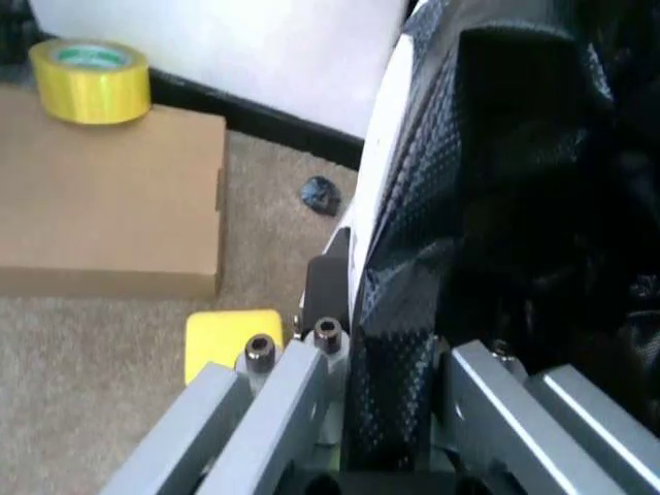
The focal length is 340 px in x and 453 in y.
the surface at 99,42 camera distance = 44.3 cm.
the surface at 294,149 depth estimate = 55.0 cm.
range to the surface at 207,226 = 40.7 cm.
